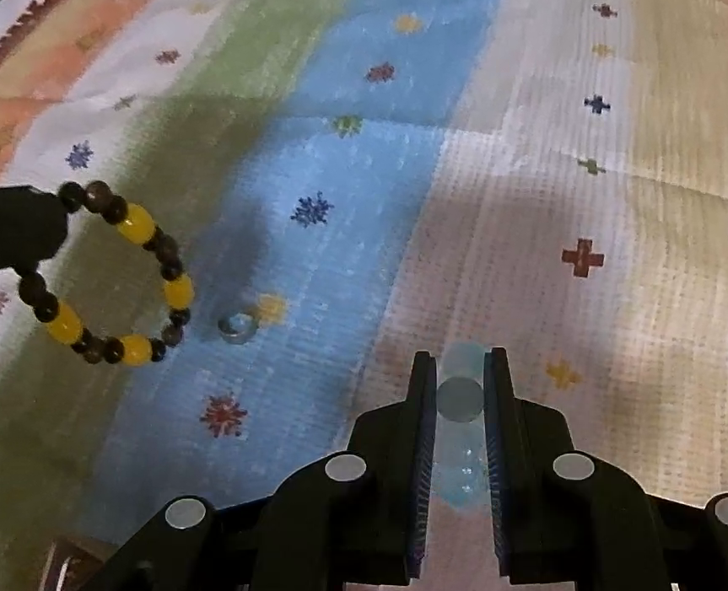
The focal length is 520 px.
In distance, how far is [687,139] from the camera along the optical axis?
25.4 centimetres

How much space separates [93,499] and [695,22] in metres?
0.51

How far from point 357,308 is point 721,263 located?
0.605 ft

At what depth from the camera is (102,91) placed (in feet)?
1.19

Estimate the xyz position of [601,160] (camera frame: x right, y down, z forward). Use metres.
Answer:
(0.129, -0.074, 0.256)

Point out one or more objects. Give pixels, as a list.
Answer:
- yellow bracelet [120,286]

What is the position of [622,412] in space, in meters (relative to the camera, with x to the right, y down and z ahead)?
(0.108, 0.053, 0.198)

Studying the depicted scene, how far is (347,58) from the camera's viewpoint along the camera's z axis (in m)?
0.33

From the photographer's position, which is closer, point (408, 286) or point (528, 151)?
point (408, 286)

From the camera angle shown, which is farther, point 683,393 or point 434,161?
point 434,161

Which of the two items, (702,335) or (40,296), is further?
(702,335)

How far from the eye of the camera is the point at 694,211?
231 mm

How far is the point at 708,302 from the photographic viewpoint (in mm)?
209

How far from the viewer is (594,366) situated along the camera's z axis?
0.21m

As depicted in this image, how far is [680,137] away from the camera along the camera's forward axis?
0.26 metres

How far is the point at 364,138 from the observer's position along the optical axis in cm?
29.2

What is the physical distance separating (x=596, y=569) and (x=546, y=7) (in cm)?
38.8

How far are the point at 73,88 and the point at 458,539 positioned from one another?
1.434 feet
